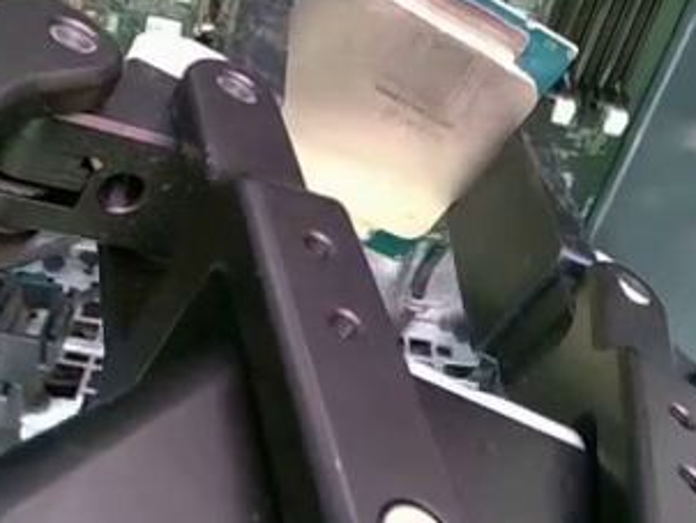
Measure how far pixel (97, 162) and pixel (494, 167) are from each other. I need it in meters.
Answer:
0.074 meters
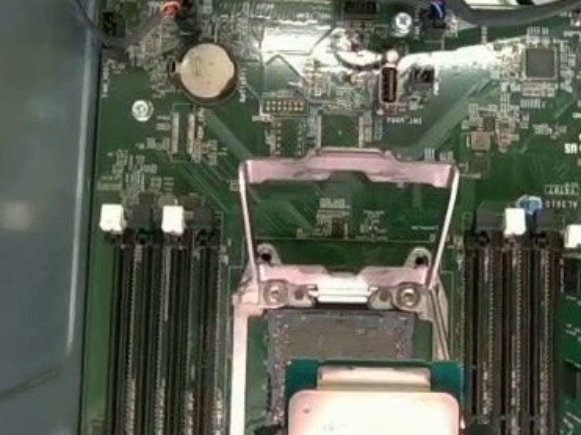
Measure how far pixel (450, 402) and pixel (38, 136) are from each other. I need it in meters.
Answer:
0.140 meters
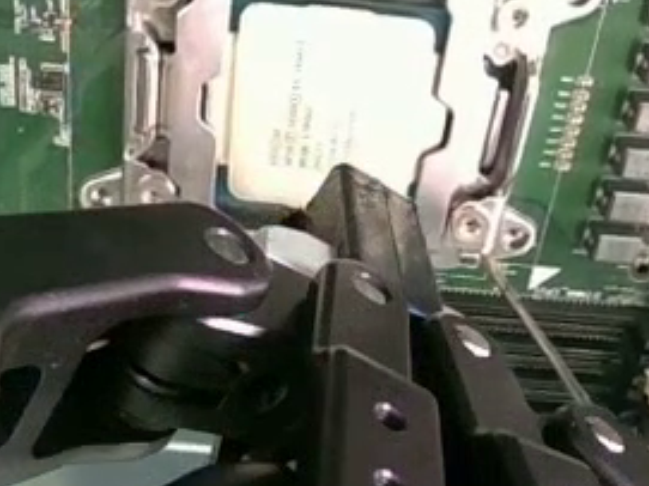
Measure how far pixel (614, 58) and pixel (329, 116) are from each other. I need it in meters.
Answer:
0.060 meters
